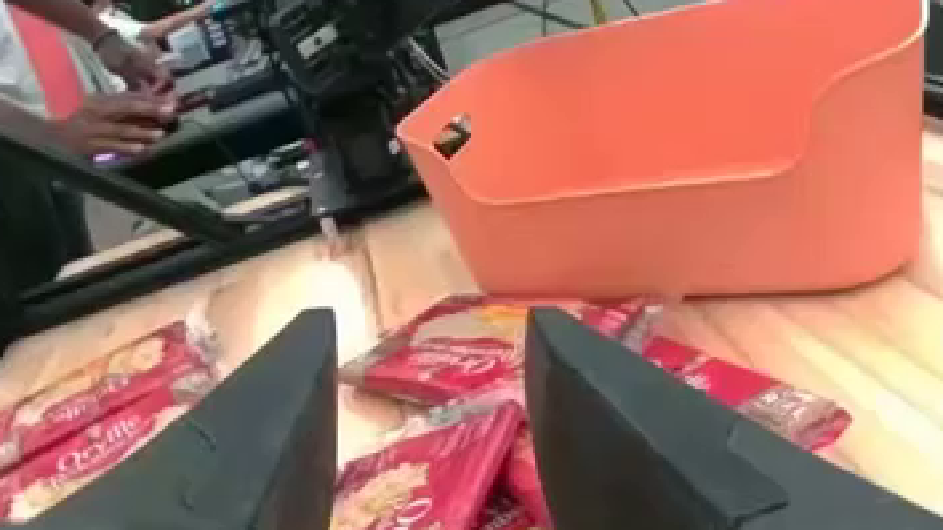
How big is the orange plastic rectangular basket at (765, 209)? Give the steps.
True span ≈ 25.9 cm
Opposite edges: (435, 205), (920, 116)
Span in the image = √((920 − 435)² + (205 − 116)²) = 493 px
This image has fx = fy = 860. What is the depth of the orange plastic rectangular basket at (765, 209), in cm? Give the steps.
Depth = focal length × true span ÷ span in the image = 860 × 25.9 ÷ 493 = 45.2 cm
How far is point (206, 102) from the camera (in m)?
1.13
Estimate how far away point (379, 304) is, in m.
0.58
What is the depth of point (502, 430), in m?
0.36
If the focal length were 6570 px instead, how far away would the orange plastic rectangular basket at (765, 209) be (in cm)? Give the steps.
Depth = focal length × true span ÷ span in the image = 6570 × 25.9 ÷ 493 = 345.2 cm
